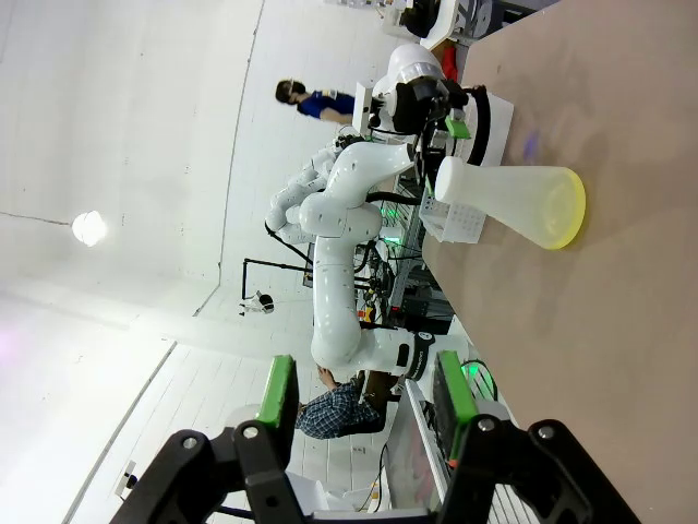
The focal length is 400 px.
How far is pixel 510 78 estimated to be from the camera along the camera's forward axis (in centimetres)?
63.2

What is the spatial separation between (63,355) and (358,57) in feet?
14.08

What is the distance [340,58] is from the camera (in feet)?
12.59

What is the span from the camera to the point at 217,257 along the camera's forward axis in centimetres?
467.9

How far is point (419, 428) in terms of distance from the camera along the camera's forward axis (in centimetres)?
103.4

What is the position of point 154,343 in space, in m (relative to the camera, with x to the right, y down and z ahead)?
(-1.972, 0.748, 3.601)

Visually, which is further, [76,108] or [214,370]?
[76,108]

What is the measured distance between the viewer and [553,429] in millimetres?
99

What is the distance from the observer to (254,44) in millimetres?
3708

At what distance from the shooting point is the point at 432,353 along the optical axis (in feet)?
3.10

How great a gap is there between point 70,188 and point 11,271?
153.5 centimetres

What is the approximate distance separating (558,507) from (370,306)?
7.255ft

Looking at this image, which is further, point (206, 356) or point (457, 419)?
point (206, 356)

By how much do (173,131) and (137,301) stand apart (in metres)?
2.01

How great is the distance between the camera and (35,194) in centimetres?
409.9

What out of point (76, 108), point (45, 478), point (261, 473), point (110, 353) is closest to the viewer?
point (261, 473)

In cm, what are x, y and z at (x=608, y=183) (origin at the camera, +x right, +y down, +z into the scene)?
(28.4, -9.4, 36.6)

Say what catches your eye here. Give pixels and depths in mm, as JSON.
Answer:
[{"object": "yellow liquid", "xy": [564, 211], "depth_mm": 399}]
